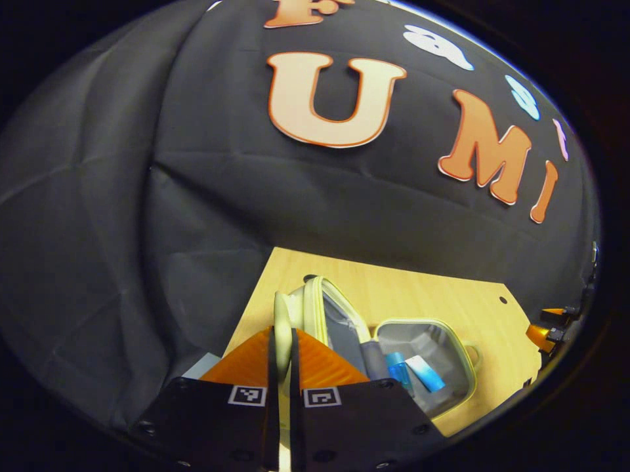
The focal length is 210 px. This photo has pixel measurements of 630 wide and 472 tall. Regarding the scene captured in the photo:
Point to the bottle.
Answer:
(396,368)

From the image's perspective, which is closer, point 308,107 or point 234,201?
point 308,107

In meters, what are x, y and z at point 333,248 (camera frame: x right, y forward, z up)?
(0.057, 0.628, -0.042)

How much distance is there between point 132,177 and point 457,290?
1106 mm

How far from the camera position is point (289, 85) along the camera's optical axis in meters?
0.350

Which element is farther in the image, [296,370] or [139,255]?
[139,255]

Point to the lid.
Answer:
(334,321)

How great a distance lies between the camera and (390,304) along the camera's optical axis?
0.499 metres

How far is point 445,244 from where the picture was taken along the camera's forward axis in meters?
0.592

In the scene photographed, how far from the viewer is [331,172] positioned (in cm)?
48.5

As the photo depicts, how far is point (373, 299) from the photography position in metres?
0.508

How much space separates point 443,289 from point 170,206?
92.5cm

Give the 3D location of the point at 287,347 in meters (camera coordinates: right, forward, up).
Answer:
(-0.015, 0.110, -0.078)

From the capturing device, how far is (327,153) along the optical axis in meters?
0.457

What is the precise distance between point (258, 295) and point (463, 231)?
0.650m

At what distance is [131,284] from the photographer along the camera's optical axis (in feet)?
1.266

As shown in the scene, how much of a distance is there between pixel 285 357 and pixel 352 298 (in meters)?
0.421

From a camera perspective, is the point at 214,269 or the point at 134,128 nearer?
the point at 134,128

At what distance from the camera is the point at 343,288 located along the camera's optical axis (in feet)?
1.748
